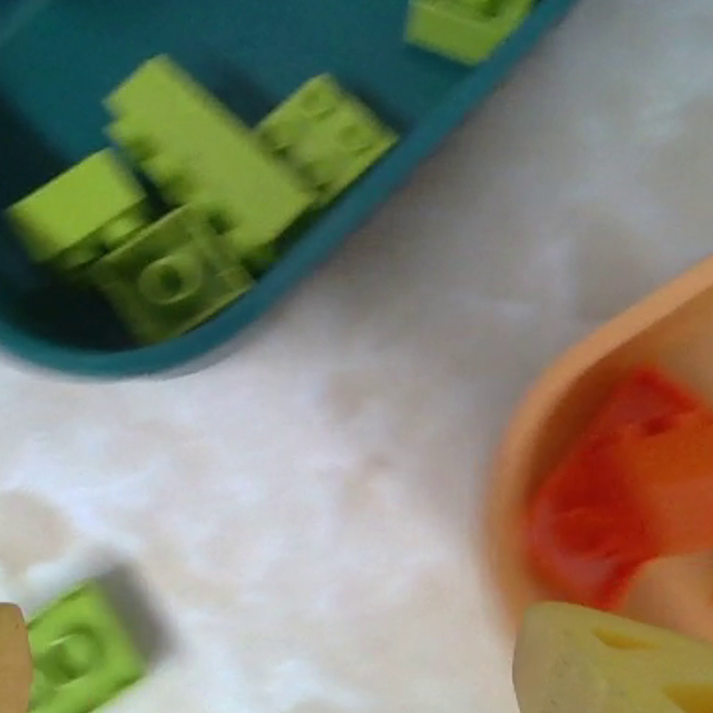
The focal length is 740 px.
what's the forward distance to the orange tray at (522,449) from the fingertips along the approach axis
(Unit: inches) 2.4
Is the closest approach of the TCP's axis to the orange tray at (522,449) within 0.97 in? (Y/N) N.
